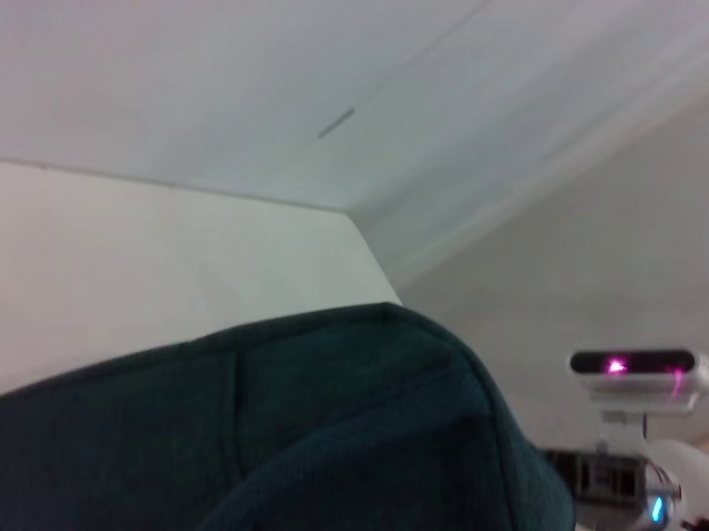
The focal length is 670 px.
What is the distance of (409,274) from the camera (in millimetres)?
1475

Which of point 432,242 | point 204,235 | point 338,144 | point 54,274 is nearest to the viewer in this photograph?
point 54,274

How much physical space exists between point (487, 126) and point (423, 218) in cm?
28.1

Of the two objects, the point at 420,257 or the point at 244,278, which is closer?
the point at 244,278

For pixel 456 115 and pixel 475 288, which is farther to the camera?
pixel 475 288

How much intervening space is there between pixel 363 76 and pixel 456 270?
3.218ft

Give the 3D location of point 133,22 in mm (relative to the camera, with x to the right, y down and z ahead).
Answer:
(-118, -136, 376)

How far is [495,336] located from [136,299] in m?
1.13

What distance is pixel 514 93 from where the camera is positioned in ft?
2.57

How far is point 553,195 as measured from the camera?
142.3 centimetres

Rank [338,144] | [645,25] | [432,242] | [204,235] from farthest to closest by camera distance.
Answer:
[432,242] → [645,25] → [338,144] → [204,235]

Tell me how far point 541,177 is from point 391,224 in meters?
0.37

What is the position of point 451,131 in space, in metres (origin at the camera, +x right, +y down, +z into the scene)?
(0.122, -0.162, 0.796)

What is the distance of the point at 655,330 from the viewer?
1.39 meters

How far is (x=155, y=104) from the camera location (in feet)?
1.50

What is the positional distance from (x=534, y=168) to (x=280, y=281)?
67.0 cm

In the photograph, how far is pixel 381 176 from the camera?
0.82m

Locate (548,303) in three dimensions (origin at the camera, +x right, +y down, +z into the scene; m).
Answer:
(0.429, 0.075, 1.444)

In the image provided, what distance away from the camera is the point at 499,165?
1036mm

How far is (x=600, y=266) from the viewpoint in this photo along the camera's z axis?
1407 mm

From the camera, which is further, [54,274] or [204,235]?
[204,235]

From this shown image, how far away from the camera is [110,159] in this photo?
0.49 meters

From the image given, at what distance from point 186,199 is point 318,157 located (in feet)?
0.49
